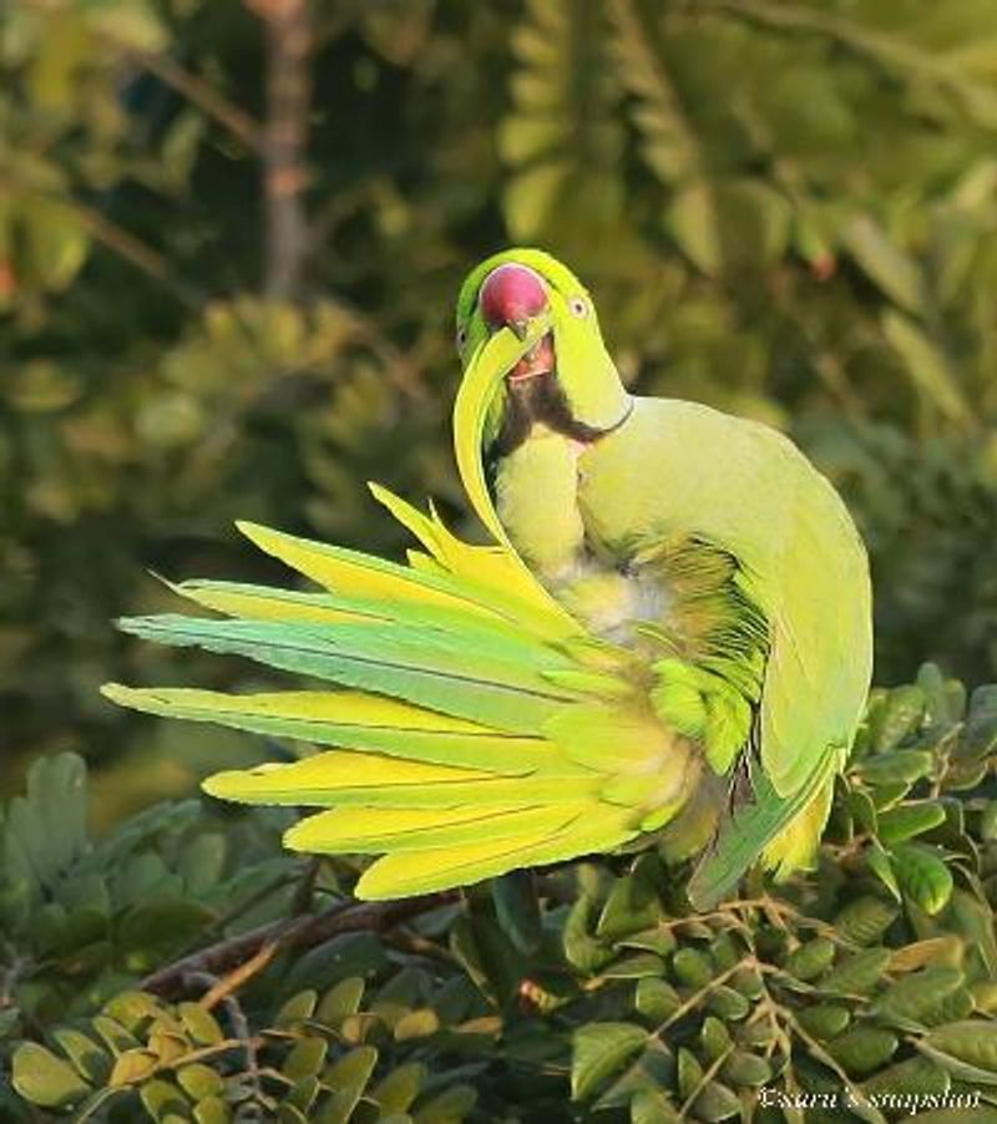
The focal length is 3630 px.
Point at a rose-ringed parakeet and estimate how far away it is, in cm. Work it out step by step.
Pixel: (561, 629)
Edge pixels: (106, 692), (860, 548)
Apparent size = √((860 - 106)² + (692 - 548)²) = 768 px
True size ≈ 21.5 cm
Depth = focal length × true size / apparent size = 3630 × 21.5 / 768 = 101.6 cm
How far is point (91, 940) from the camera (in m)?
1.09
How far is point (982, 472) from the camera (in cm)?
151.9
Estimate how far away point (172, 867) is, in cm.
115.4
